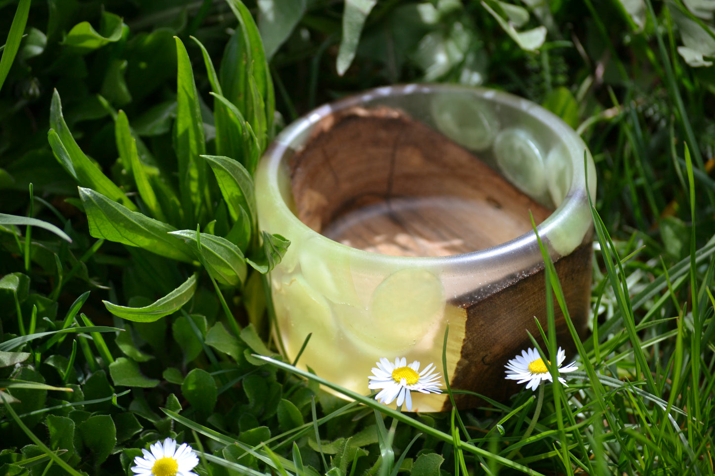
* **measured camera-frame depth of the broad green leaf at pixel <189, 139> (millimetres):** 251
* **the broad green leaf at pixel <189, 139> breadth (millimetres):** 8
